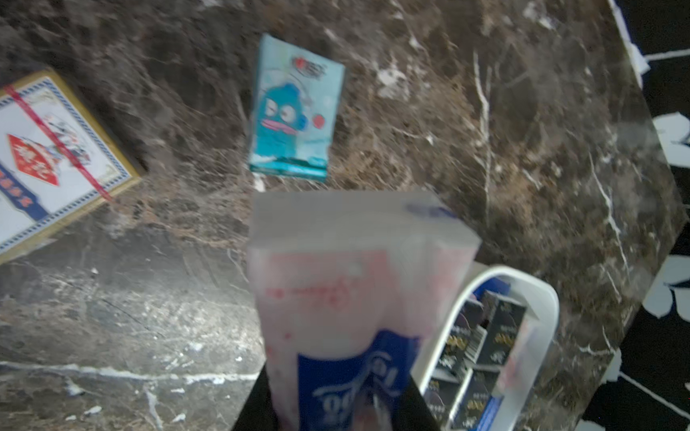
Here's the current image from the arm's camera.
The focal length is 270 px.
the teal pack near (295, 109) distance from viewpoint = 16.5 cm
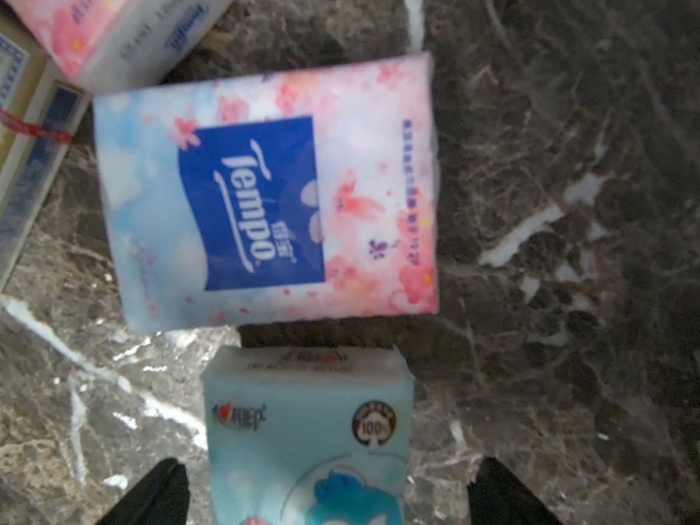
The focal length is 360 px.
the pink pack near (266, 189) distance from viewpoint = 7.5 cm
